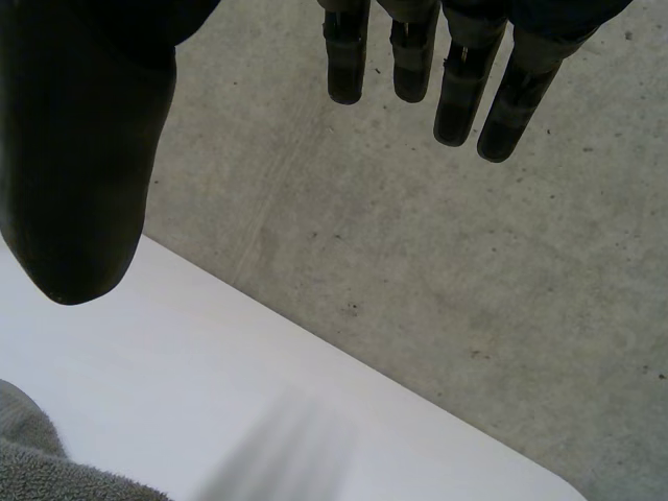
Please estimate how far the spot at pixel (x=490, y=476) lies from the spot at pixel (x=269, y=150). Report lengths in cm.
57.8 cm
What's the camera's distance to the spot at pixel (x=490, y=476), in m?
0.538 m
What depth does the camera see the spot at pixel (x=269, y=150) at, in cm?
68.7 cm
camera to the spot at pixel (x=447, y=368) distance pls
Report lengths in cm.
65.3 cm
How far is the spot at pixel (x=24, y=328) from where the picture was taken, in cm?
39.5 cm
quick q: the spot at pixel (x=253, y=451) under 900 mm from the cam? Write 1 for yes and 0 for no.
1
